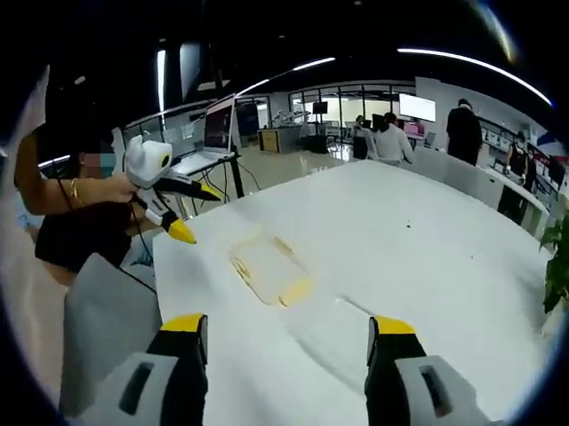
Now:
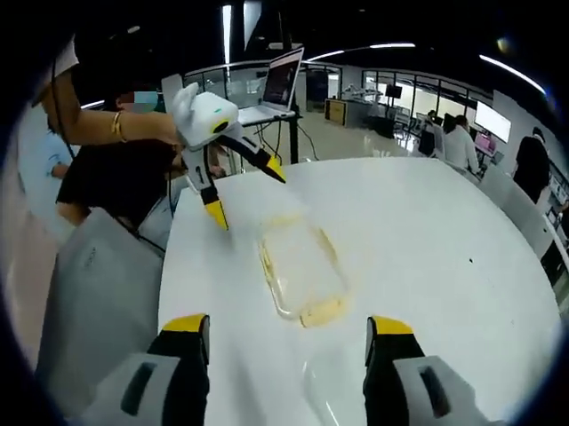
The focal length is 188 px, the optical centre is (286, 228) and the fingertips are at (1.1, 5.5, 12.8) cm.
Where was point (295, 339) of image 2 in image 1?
[279, 316]
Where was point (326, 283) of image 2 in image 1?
[292, 273]
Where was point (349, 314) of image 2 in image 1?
[317, 291]
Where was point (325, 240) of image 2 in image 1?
[281, 243]
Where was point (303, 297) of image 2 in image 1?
[278, 287]
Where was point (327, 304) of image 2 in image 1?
[298, 287]
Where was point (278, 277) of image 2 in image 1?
[254, 278]
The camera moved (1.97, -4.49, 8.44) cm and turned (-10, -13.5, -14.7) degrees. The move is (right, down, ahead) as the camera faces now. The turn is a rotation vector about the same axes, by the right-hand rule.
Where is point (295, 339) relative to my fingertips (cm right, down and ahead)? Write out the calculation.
Match in image 1: (279, 316)
Lens distortion: too large to triangulate
Estimated depth: about 19.9 cm
Right of the camera: about 1.1 cm
Down from the camera: about 13.4 cm
From the fingertips = (right, down, depth) - fingertips = (1.1, 13.4, 19.9) - (1.1, 5.5, 12.8) = (0.0, 7.9, 7.1) cm
Between the fingers? no
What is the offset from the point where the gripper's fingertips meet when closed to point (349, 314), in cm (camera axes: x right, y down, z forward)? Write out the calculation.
Match in image 1: (317, 291)
Lens distortion: too large to triangulate
Estimated depth: about 21.8 cm
Right of the camera: about 8.3 cm
Down from the camera: about 11.3 cm
From the fingertips = (right, down, depth) - fingertips = (8.3, 11.3, 21.8) - (1.1, 5.5, 12.8) = (7.2, 5.8, 9.0) cm
Between the fingers? no
